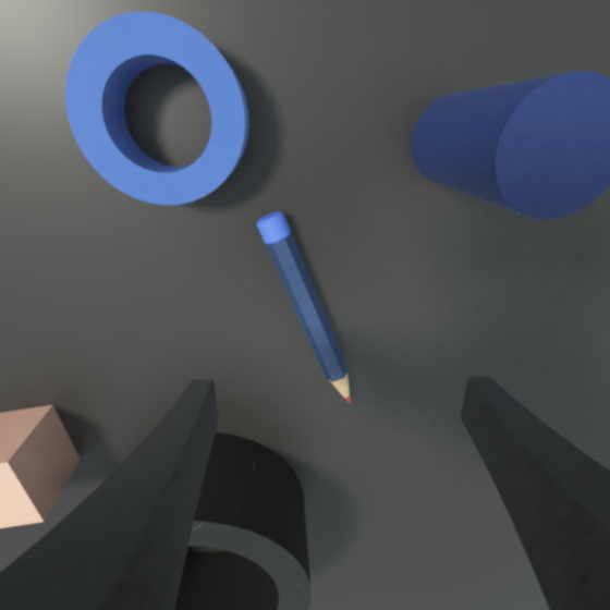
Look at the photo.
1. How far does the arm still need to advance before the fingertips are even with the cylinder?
1 cm.
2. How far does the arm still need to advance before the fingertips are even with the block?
4 cm.
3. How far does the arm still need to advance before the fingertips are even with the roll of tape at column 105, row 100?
5 cm.
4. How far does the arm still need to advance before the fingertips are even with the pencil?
6 cm.
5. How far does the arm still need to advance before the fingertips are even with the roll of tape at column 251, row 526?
2 cm.
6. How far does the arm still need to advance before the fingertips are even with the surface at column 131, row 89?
7 cm.
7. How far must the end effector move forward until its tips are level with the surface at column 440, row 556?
8 cm.
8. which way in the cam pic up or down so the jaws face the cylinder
Up.
